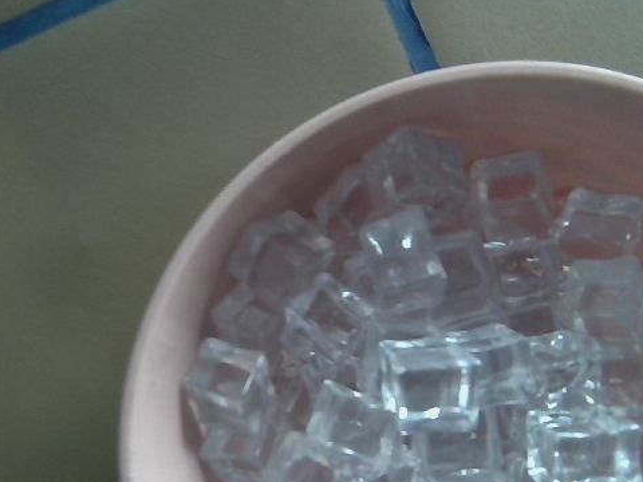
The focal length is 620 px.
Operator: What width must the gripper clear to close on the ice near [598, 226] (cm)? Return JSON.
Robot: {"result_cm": 2.6}
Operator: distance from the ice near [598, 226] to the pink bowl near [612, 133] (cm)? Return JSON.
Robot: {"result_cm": 3.8}
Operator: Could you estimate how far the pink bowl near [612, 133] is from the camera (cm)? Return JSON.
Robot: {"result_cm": 17.2}
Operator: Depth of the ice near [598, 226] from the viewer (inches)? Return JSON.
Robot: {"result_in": 7.9}
